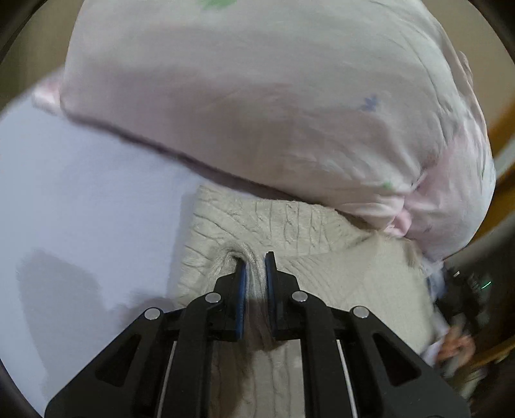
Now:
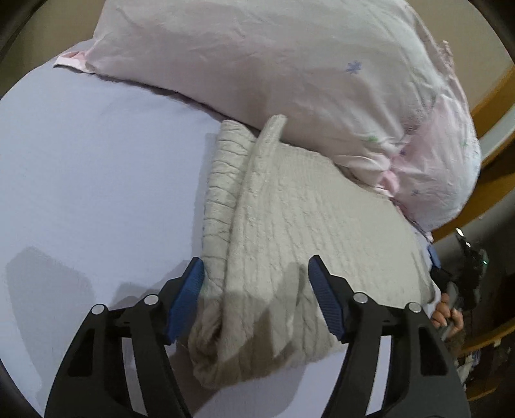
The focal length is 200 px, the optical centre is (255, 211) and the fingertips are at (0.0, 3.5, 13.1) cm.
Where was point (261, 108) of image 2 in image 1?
[250, 160]
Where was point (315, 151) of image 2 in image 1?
[317, 203]
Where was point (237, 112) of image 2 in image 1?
[222, 164]
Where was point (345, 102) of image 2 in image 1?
[356, 147]
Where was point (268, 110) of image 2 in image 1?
[258, 163]
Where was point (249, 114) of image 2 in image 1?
[237, 166]
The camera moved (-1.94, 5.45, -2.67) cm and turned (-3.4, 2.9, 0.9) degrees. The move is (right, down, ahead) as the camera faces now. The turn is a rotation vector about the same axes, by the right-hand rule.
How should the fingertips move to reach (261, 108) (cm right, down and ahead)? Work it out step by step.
Match in image 1: (250, 160)
Lens distortion: too large to triangulate
Depth ~ 18.3 cm
Right of the camera ~ 0.6 cm
Down from the camera ~ -10.5 cm
From the fingertips = (right, down, depth) - fingertips = (0.6, -10.5, 18.3) - (0.0, 3.5, 13.1) = (0.6, -14.0, 5.2) cm
Between the fingers? no
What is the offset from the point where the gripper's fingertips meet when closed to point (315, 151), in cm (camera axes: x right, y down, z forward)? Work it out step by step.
Match in image 1: (317, 203)
Lens distortion: too large to triangulate
Depth ~ 24.1 cm
Right of the camera ~ 7.8 cm
Down from the camera ~ -7.7 cm
From the fingertips = (right, down, depth) - fingertips = (7.8, -7.7, 24.1) - (0.0, 3.5, 13.1) = (7.8, -11.2, 11.0) cm
Between the fingers? no
